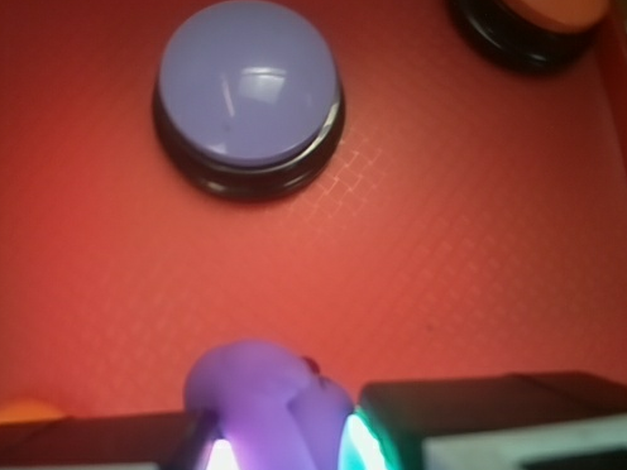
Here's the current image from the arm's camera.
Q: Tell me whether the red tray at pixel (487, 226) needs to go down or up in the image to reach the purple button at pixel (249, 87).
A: Up
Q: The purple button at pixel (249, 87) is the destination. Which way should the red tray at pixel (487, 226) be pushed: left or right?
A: Left
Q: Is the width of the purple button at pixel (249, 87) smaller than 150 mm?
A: Yes
